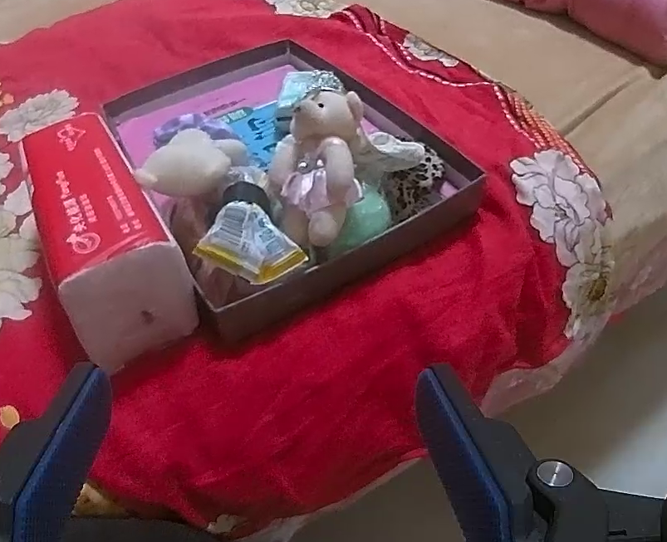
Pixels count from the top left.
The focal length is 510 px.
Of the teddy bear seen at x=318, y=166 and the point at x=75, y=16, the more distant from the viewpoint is the point at x=75, y=16.
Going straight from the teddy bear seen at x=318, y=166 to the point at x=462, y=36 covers 16.2 inches.
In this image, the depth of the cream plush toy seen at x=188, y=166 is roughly 12.3 inches.
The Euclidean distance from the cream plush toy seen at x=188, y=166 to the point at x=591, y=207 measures 13.1 inches.
